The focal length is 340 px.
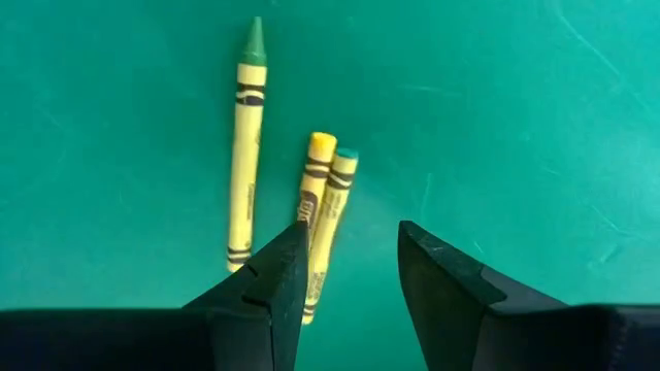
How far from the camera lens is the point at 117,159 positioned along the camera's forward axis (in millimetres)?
116

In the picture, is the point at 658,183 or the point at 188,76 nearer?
the point at 188,76

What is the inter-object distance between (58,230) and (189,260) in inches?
1.91

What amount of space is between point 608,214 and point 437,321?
0.117 meters

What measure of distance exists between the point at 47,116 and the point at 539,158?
17.6 cm

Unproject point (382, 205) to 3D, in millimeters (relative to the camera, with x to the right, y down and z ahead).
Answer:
(21, 9, 132)

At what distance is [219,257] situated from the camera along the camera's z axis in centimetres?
13.6

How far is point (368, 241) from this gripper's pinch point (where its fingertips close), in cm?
3.1

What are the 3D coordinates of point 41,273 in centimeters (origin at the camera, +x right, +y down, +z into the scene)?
(-11.3, 3.6, 13.1)

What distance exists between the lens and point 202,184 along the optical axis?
123 millimetres

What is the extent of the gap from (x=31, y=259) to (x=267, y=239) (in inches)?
3.59

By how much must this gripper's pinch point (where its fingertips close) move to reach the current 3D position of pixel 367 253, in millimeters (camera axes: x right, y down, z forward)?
(6, 11, 32)

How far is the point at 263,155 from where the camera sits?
0.120 meters

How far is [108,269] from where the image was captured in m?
0.133

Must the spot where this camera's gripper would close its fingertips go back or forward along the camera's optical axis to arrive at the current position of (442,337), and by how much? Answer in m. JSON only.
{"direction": "back", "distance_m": 0.033}

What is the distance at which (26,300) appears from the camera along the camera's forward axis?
0.136 metres

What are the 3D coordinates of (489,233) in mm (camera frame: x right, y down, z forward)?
(69, 22, 142)

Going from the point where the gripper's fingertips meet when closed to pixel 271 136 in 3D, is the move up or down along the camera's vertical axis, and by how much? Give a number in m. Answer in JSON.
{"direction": "up", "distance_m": 0.035}

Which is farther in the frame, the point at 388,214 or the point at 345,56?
the point at 388,214

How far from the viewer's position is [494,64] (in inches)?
4.49

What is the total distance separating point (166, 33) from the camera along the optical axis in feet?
0.333

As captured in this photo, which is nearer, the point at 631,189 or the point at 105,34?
the point at 105,34

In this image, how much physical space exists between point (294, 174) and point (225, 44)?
0.160 ft

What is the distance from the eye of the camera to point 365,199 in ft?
0.428

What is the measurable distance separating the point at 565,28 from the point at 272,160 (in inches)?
4.30
